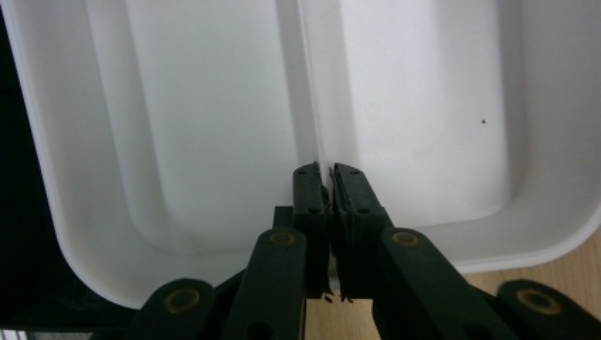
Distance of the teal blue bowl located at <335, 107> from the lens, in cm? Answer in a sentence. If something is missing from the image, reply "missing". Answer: missing
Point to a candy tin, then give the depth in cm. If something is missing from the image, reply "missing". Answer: missing
